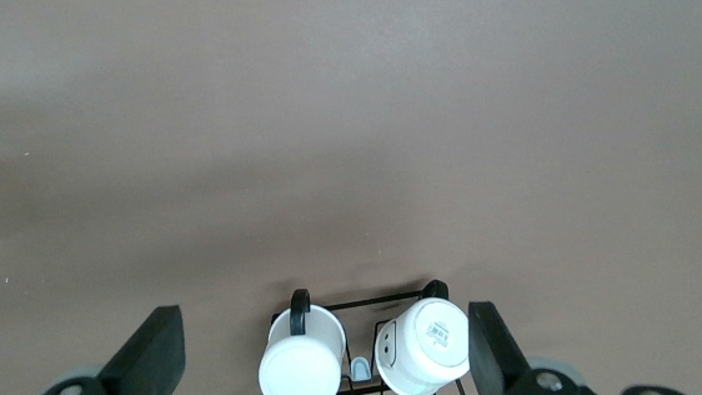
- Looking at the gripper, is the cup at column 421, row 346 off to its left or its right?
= right
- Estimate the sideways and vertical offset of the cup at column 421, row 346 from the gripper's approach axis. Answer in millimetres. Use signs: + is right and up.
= [80, -204]
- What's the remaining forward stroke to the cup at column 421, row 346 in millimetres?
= 327
